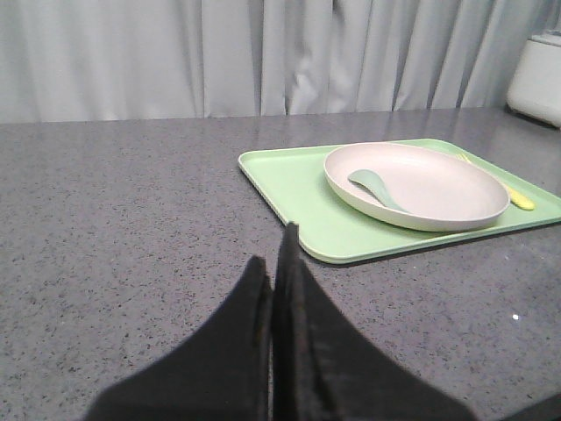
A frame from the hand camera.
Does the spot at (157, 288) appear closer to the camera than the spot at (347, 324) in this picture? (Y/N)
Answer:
N
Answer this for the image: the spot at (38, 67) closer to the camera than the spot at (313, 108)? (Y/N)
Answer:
Y
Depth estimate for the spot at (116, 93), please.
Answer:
The distance from the camera to the spot at (116, 93) is 714 millimeters.
